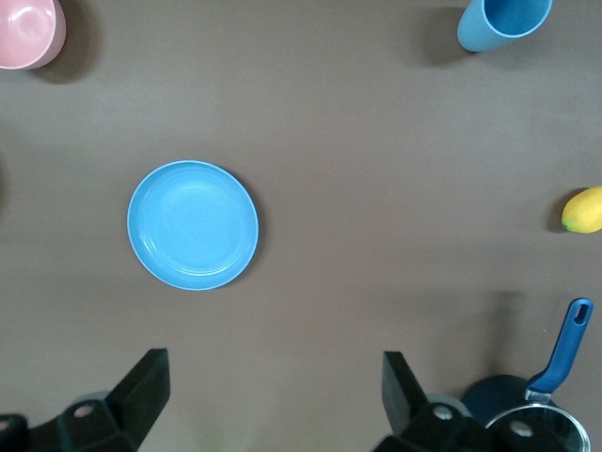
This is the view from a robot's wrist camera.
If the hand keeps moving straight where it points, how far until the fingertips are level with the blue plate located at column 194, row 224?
About 40.3 centimeters along the axis.
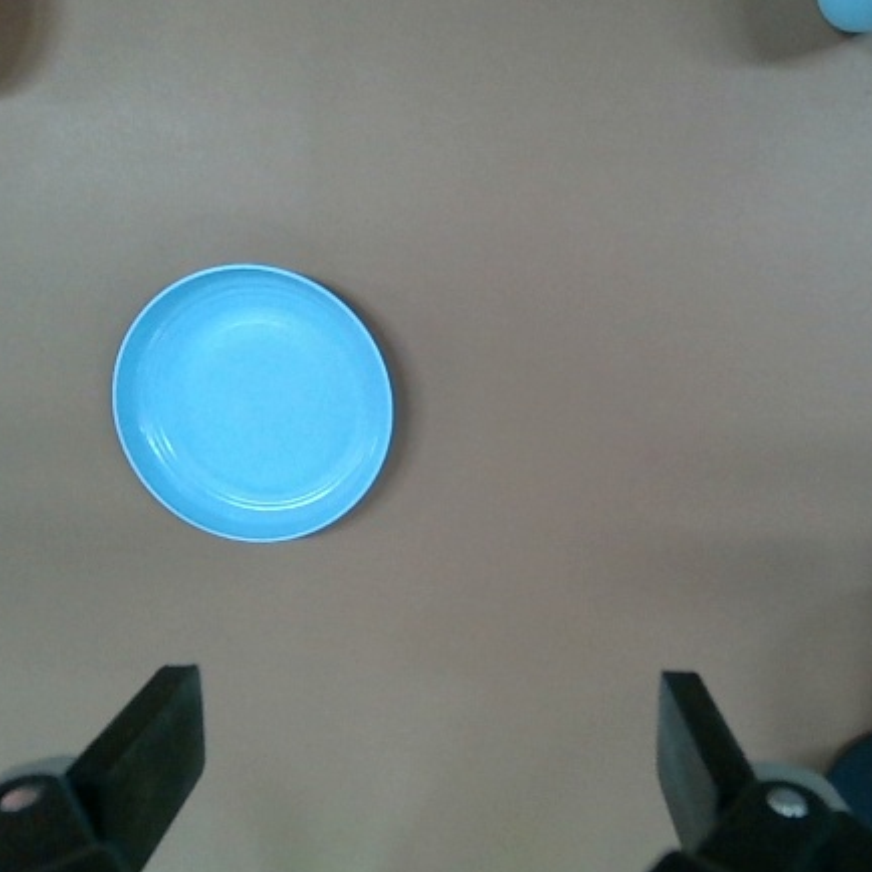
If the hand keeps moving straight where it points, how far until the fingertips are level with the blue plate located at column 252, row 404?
About 40.4 centimeters along the axis.
